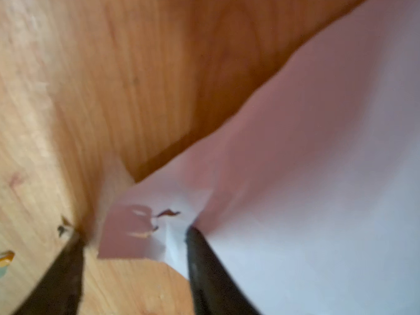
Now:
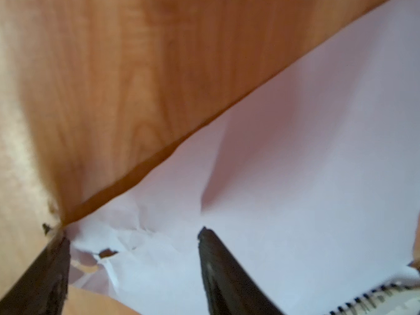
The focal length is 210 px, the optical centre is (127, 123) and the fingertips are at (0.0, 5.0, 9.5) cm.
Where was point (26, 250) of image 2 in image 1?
[66, 199]
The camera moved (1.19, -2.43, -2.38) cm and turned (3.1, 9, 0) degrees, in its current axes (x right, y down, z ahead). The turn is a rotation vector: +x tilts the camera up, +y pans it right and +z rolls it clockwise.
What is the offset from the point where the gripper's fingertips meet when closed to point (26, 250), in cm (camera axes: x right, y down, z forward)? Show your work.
In image 1: (66, 199)
Lens distortion: small, but non-square pixels can throw off triangulation
Depth ~ 9.9 cm
Right of the camera ~ -4.8 cm
Down from the camera ~ 5.6 cm
From the fingertips = (right, down, depth) - fingertips = (-4.8, 5.6, 9.9) - (0.0, 5.0, 9.5) = (-4.8, 0.6, 0.4) cm
Between the fingers? maybe
